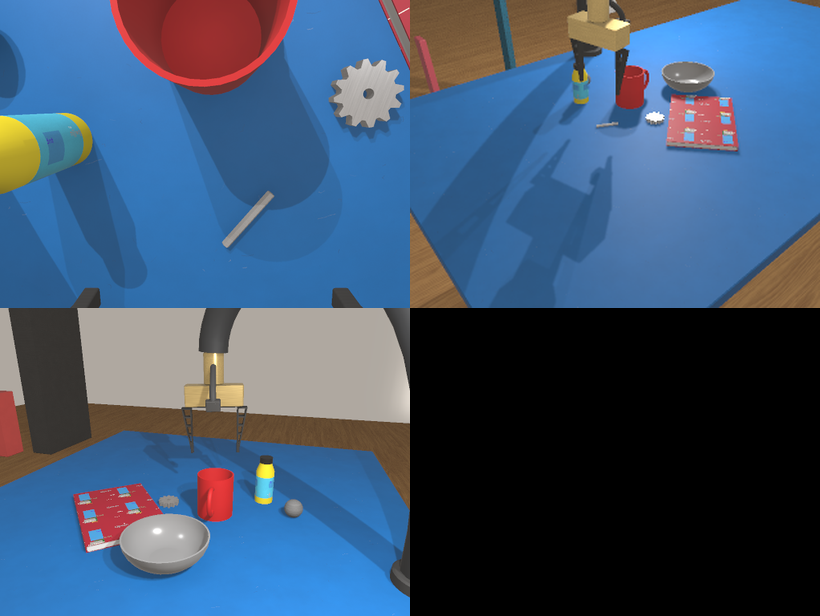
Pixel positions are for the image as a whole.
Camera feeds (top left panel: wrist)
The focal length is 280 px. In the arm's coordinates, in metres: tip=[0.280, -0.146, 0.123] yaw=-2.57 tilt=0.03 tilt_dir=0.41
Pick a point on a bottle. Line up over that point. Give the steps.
Bottle: at (40, 147)
Spot straight below the gripper: (217, 215)
Gap right in the picture ≈ -0.099 m
Gap up in the picture ≈ 0.066 m
Picture right, in the arm's axes = (cos(yaw), sin(yaw)) = (cos(-2.57), sin(-2.57)) = (-0.841, -0.541)
Picture up, in the arm's axes = (-sin(yaw), cos(yaw)) = (0.541, -0.841)
Move = gap right * picture right + gap up * picture up = -0.099 * (-0.841, -0.541) + 0.066 * (0.541, -0.841) = (0.119, -0.002) m
Target = tip + move = (0.280, -0.146) + (0.119, -0.002) = (0.399, -0.148) m
Distance to move = sqrt(0.119^2 + (-0.002)^2) = 0.119 m
Lined up before moving (within 0.02 m)? 0.119 >= 0.02, so no
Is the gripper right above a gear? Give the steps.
Gear: at (374, 90)
Spot straight below the gripper: (217, 215)
Gap right in the picture ≈ 0.110 m
Gap up in the picture ≈ 0.096 m
Picture right, in the arm's axes = (cos(yaw), sin(yaw)) = (cos(-2.57), sin(-2.57)) = (-0.841, -0.541)
Picture up, in the arm's axes = (-sin(yaw), cos(yaw)) = (0.541, -0.841)
Move = gap right * picture right + gap up * picture up = 0.110 * (-0.841, -0.541) + 0.096 * (0.541, -0.841) = (-0.041, -0.140) m
Target = tip + move = (0.280, -0.146) + (-0.041, -0.140) = (0.239, -0.286) m
Distance to move = sqrt((-0.041)^2 + (-0.140)^2) = 0.146 m
Lined up (within 0.02 m)? 0.146 >= 0.02, so no
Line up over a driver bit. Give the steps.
Driver bit: at (248, 219)
Spot straight below the gripper: (217, 215)
Gap right in the picture ≈ 0.023 m
Gap up in the picture ≈ -0.001 m
Picture right, in the arm's axes = (cos(yaw), sin(yaw)) = (cos(-2.57), sin(-2.57)) = (-0.841, -0.541)
Picture up, in the arm's axes = (-sin(yaw), cos(yaw)) = (0.541, -0.841)
Move = gap right * picture right + gap up * picture up = 0.023 * (-0.841, -0.541) + (-0.001) * (0.541, -0.841) = (-0.020, -0.012) m
Target = tip + move = (0.280, -0.146) + (-0.020, -0.012) = (0.260, -0.158) m
Distance to move = sqrt((-0.020)^2 + (-0.012)^2) = 0.023 m
Lined up before moving (within 0.02 m)? 0.023 >= 0.02, so no
